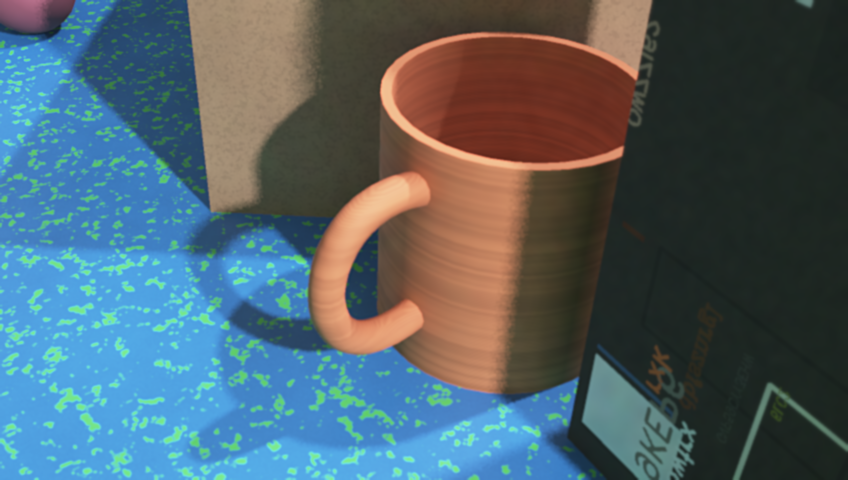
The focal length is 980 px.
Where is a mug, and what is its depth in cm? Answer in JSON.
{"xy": [479, 222], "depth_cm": 25.8}
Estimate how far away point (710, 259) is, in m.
0.208
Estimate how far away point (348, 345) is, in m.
0.268
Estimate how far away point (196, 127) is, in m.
0.409
